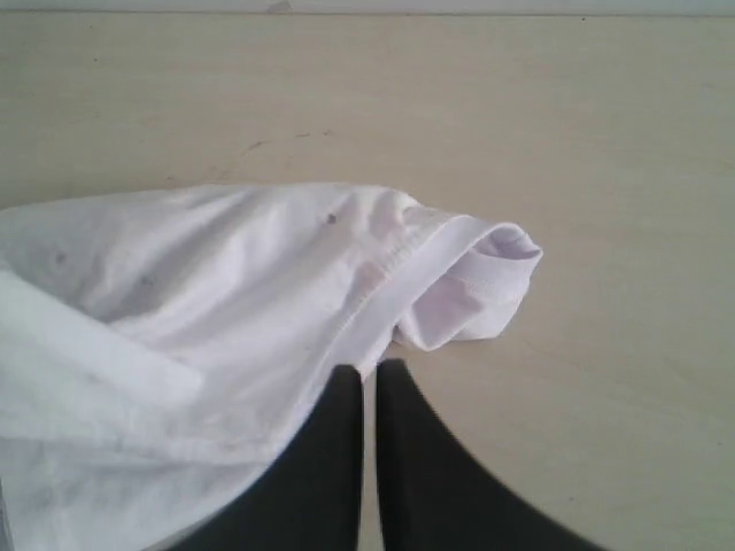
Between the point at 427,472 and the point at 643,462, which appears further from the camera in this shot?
the point at 643,462

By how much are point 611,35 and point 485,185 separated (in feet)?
0.45

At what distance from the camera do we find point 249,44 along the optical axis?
0.43m

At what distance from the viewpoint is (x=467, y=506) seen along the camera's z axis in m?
0.07

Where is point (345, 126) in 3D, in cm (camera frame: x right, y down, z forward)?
(-1.4, -8.4, 38.1)

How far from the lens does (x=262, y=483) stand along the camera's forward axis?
0.07 meters

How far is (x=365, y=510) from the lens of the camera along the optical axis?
0.28 metres

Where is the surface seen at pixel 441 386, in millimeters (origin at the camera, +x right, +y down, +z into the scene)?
(40, 71, 299)

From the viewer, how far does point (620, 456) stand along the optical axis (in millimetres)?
270

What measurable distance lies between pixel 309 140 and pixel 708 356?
0.26m

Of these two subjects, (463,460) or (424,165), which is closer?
(463,460)

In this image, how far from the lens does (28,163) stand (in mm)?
420

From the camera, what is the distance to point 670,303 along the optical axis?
0.29m

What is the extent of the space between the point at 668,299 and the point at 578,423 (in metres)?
0.08

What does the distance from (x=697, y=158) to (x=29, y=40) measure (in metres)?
0.51

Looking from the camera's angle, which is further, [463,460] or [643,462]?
[643,462]

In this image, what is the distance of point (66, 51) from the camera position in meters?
0.47
